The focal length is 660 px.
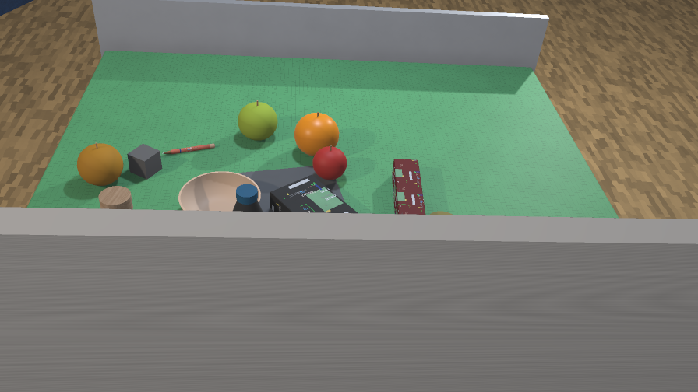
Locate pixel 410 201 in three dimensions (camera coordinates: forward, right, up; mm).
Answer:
(1094, 101, -8)

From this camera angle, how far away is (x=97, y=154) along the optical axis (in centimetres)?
108.4

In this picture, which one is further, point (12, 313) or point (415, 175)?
point (415, 175)

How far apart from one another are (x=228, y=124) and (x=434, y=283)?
101.2 cm

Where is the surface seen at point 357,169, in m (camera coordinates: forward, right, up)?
(1.218, 0.017, 0.050)

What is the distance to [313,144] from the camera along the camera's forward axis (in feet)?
3.912

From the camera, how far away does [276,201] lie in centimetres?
108.2

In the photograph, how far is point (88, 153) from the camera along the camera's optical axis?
1085mm

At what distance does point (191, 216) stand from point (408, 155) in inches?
37.62

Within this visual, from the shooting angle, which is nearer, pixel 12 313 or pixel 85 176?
pixel 12 313

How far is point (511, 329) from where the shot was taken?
1.244ft

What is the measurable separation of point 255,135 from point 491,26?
25.44 inches

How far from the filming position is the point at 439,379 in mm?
405

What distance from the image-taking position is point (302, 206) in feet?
3.497

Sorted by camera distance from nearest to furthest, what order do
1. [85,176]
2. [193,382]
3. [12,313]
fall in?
1. [12,313]
2. [193,382]
3. [85,176]

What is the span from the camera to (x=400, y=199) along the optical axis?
3.594 feet

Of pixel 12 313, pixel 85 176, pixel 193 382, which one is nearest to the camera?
pixel 12 313

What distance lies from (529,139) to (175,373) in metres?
1.086

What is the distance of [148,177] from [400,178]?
1.440ft

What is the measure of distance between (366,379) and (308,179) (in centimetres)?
74.1

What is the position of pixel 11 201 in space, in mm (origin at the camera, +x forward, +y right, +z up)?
(2433, -1246, -22)

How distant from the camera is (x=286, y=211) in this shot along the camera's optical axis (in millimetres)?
1069
